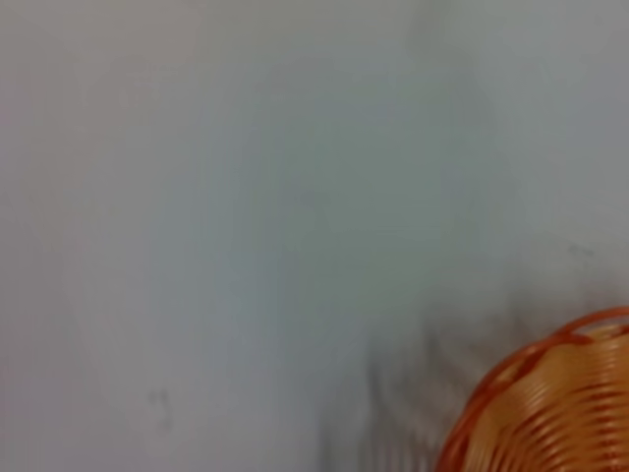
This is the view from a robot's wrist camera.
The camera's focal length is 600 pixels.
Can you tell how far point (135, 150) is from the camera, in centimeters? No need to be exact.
22 centimeters.
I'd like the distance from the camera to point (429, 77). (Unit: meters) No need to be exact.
0.21 meters.
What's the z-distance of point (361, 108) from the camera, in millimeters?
214 millimeters.
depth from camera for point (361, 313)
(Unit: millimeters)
203 millimeters.
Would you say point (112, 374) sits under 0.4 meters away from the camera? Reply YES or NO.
YES.
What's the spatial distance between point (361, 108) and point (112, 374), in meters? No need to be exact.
0.13 meters.
